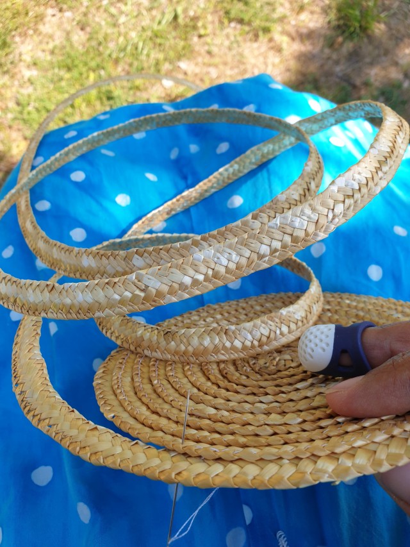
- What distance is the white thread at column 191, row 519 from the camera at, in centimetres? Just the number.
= 31.5
